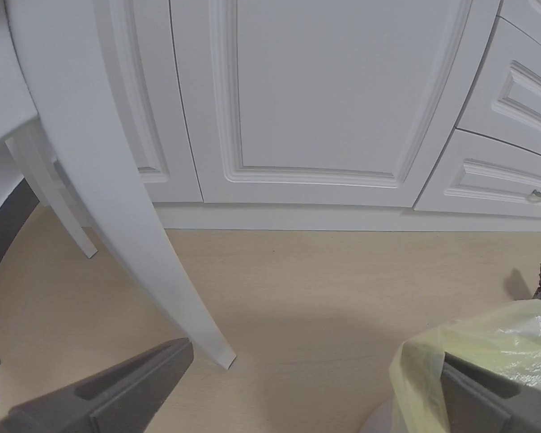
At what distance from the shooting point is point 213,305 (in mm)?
366

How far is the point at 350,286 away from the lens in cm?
38.9

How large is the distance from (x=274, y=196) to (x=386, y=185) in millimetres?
200

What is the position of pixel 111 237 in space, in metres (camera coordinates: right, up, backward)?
(-0.066, -0.008, -0.087)

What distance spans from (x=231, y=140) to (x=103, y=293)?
359mm

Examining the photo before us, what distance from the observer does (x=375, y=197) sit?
0.399 meters

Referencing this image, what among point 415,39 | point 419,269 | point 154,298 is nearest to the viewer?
point 154,298

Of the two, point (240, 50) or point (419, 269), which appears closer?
point (240, 50)

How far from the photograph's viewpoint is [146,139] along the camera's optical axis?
0.323m

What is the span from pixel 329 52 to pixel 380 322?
404 mm

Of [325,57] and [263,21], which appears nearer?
[263,21]

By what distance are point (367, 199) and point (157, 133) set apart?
0.366 m

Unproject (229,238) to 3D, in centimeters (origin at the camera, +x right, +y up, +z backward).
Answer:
(-8.4, -4.5, -46.8)

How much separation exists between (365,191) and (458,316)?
306 mm

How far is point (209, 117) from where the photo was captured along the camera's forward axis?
11.91 inches

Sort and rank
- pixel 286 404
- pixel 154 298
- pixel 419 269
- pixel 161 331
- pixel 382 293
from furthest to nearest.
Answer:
pixel 419 269 > pixel 382 293 > pixel 161 331 > pixel 286 404 > pixel 154 298

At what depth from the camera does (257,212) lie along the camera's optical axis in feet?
1.457

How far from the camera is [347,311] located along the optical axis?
356 mm

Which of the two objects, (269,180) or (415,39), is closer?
(415,39)

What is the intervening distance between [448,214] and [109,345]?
710 mm

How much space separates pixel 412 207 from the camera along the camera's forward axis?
1.384 ft

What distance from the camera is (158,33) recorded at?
0.725ft

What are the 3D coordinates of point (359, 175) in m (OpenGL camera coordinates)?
(0.149, 0.070, -0.370)
